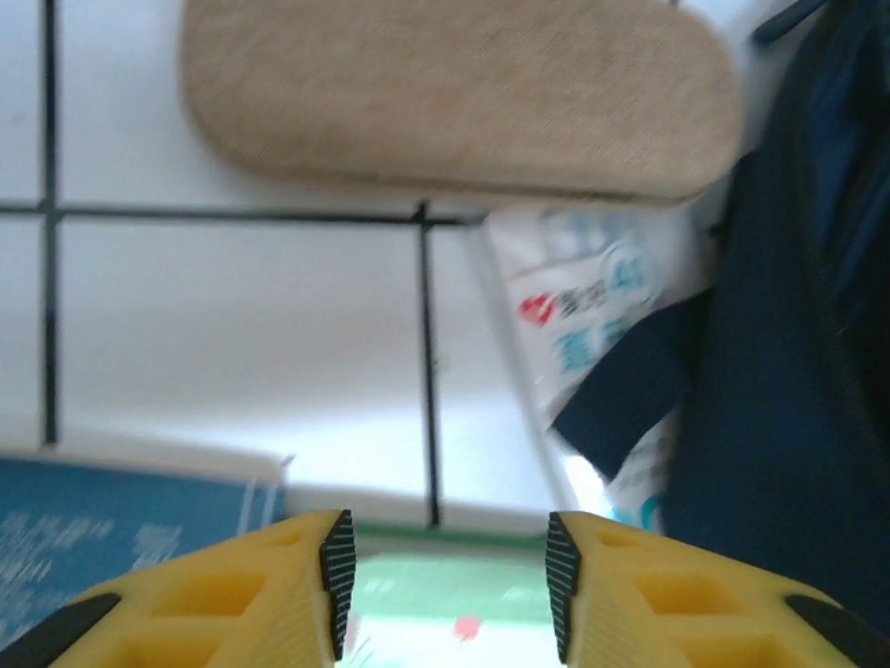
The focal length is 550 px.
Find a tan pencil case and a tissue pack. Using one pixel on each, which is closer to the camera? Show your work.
Tan pencil case: at (458, 98), depth: about 13.9 cm
Tissue pack: at (598, 320), depth: about 17.4 cm
Comparison: 13.9 < 17.4
Closer: tan pencil case
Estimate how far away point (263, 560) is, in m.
0.07
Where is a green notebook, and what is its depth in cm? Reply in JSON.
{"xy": [445, 628], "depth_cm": 14.6}
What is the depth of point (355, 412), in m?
0.16
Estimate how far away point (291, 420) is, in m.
0.15
